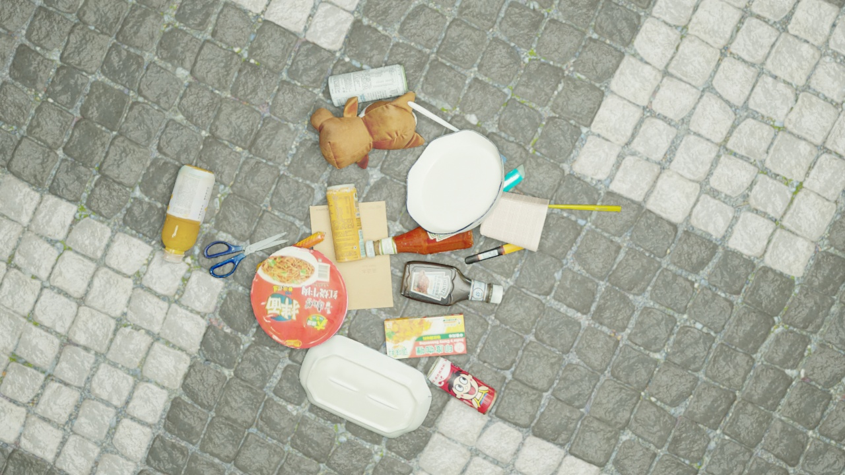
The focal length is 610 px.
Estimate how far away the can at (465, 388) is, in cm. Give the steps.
Opposite edges: (431, 365), (493, 404)
Physical size ~ 14.1 cm
Size in pixels = sqrt((493 - 431)**2 + (404 - 365)**2) = 73 px
Depth = focal length * physical size / size in pixels = 610 * 14.1 / 73 = 117.8 cm
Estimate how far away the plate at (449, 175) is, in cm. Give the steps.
Opposite edges: (456, 131), (456, 233)
Physical size ~ 18.8 cm
Size in pixels = 233 - 131 = 102 px
Depth = focal length * physical size / size in pixels = 610 * 18.8 / 102 = 112.4 cm
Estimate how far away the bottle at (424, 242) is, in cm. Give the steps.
Opposite edges: (364, 242), (473, 237)
Physical size ~ 20.8 cm
Size in pixels = sqrt((473 - 364)**2 + (242 - 237)**2) = 109 px
Depth = focal length * physical size / size in pixels = 610 * 20.8 / 109 = 116.4 cm
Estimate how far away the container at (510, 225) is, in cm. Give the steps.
Opposite edges: (480, 223), (540, 239)
Physical size ~ 11.5 cm
Size in pixels = sqrt((540 - 480)**2 + (239 - 223)**2) = 62 px
Depth = focal length * physical size / size in pixels = 610 * 11.5 / 62 = 113.1 cm
